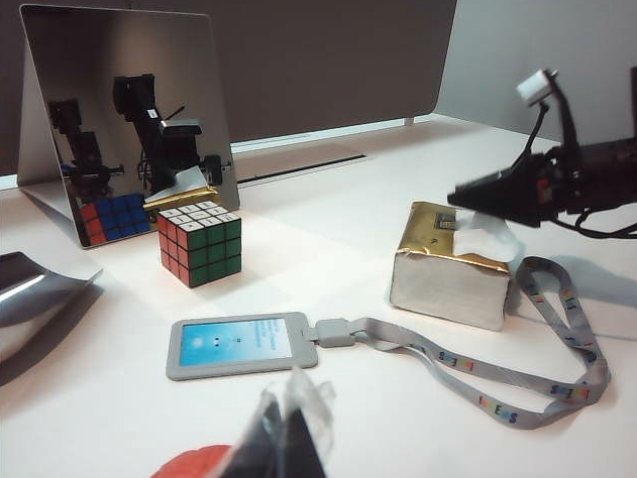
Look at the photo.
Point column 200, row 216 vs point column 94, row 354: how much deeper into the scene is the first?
around 9.4 centimeters
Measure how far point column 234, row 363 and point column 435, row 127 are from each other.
around 96.2 centimeters
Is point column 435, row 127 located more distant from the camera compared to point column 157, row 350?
yes
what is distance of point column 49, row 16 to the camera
around 43.0 centimeters
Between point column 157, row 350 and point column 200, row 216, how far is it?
around 13.7 centimeters
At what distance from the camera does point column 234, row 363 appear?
around 33.8 centimeters
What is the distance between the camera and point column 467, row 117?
around 122.6 centimeters
